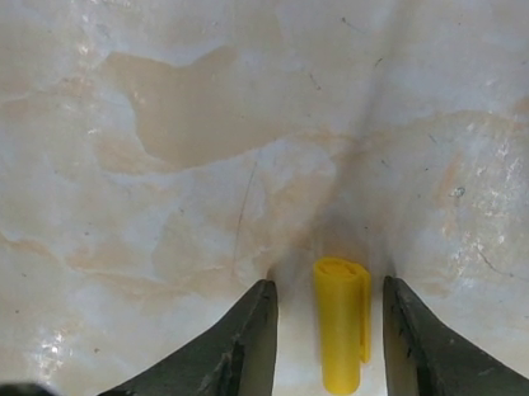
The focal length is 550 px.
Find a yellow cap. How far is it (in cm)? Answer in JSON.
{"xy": [341, 277], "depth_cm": 14.2}
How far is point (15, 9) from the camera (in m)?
0.120
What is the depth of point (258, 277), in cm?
15.0
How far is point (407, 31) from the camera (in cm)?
12.0
